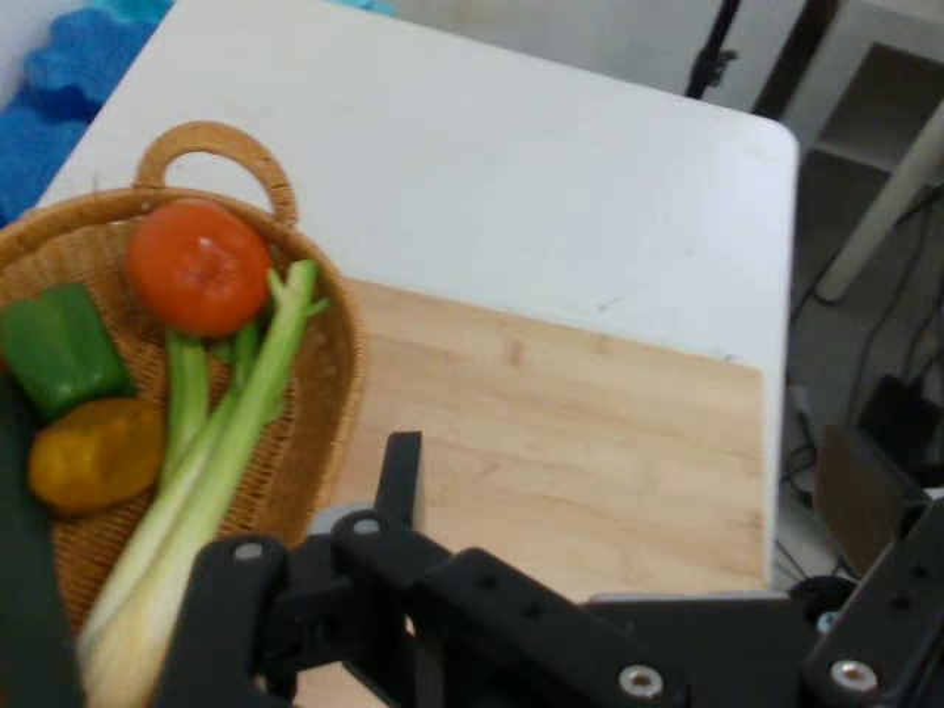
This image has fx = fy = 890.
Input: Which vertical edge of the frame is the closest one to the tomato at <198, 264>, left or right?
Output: left
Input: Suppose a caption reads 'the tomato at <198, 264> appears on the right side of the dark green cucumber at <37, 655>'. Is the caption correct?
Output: yes
